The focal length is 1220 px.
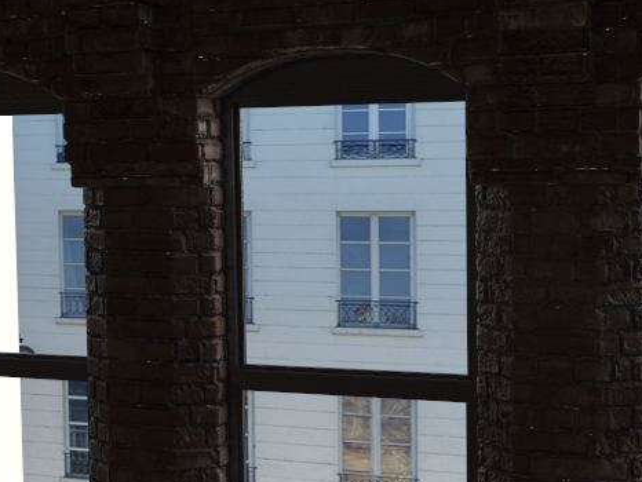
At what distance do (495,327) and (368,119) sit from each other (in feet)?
2.77

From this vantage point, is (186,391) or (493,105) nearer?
(493,105)

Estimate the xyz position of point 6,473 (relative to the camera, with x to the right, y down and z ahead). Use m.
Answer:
(-1.23, 0.90, 4.78)

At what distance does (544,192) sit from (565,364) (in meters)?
0.54

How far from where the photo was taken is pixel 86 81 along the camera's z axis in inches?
165

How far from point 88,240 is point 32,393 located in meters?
0.70

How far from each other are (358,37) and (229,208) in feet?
2.68

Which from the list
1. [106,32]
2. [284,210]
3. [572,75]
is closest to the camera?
[572,75]

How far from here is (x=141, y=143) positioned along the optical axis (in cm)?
423

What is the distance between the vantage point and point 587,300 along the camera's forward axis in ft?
12.3

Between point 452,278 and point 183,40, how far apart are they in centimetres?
122

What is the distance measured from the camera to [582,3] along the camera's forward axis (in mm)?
3485

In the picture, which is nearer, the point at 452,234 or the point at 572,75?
the point at 572,75

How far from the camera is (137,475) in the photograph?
14.3 feet

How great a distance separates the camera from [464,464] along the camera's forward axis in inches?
162

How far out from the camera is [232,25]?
4074 millimetres

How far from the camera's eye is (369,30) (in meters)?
3.90

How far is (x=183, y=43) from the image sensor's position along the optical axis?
4.14m

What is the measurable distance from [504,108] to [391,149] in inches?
20.2

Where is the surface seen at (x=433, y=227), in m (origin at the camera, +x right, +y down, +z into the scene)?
(0.38, -0.04, 4.12)

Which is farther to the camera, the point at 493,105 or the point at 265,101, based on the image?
the point at 265,101

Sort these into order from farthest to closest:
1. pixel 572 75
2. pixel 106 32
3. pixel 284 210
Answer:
1. pixel 284 210
2. pixel 106 32
3. pixel 572 75

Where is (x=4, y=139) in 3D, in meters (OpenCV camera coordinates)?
(-1.21, -0.39, 4.71)
